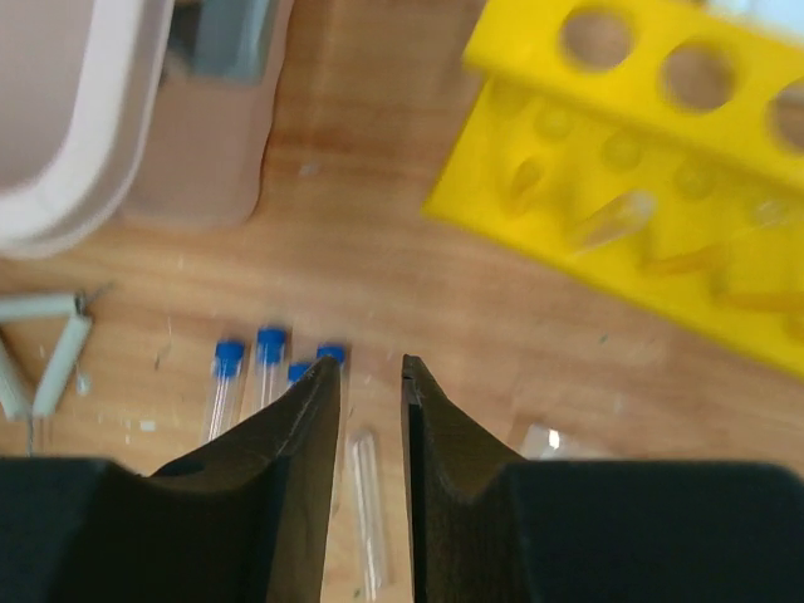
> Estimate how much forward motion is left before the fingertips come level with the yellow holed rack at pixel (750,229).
8.6 cm
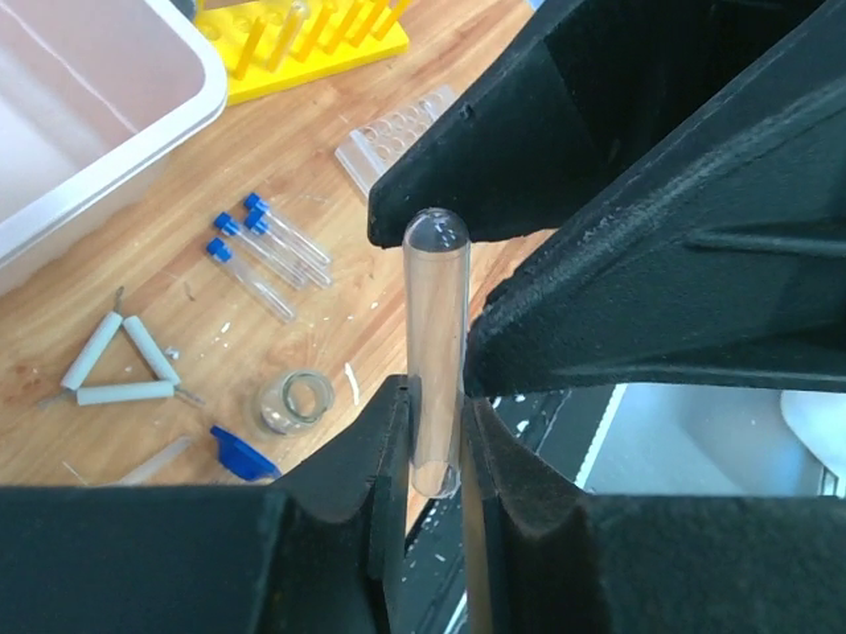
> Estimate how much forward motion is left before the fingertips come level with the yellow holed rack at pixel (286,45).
37.5 cm
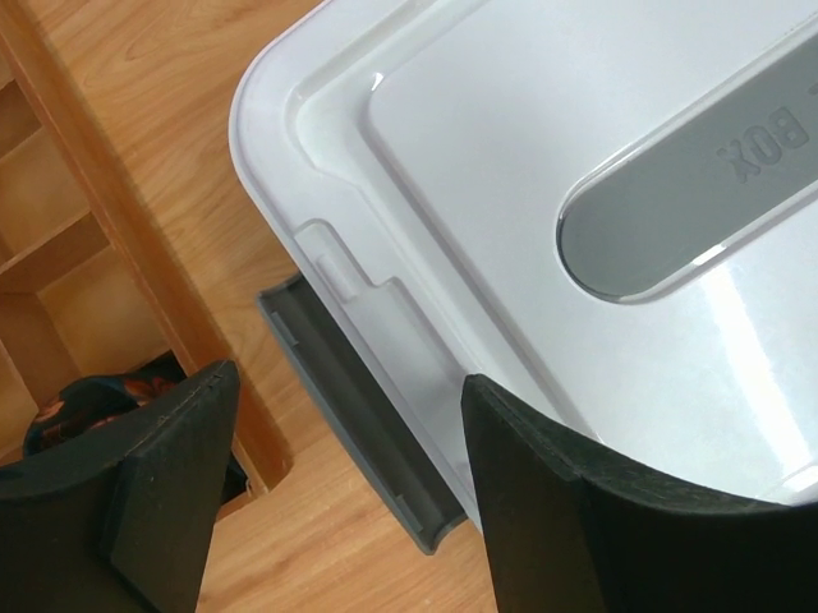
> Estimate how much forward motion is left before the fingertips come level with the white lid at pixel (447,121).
5.5 cm
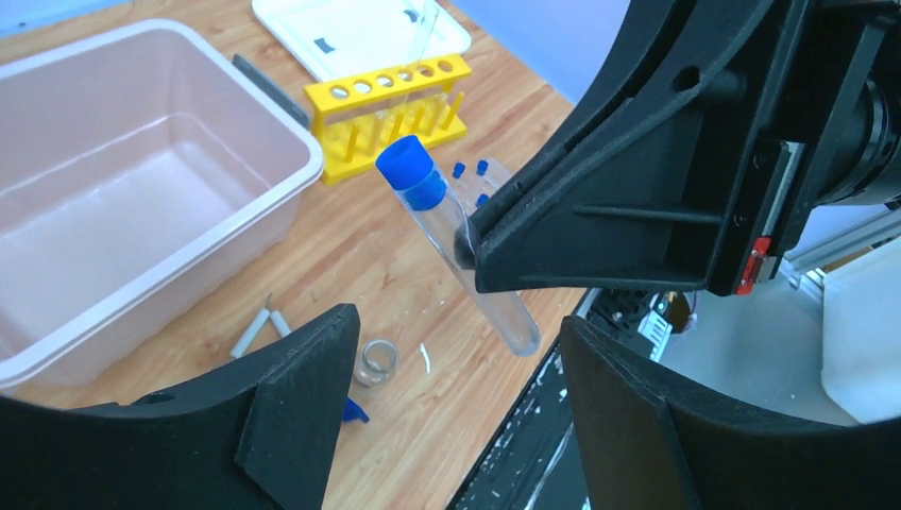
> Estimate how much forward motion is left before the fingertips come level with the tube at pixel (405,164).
1.1 cm
